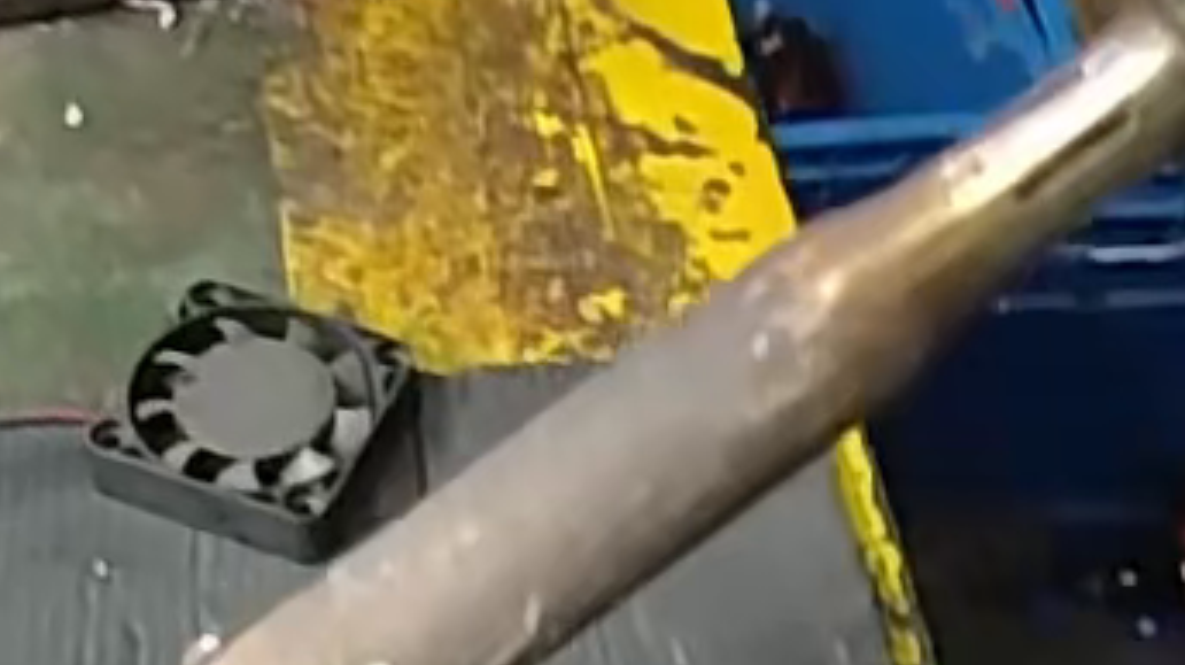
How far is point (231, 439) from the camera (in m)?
0.30
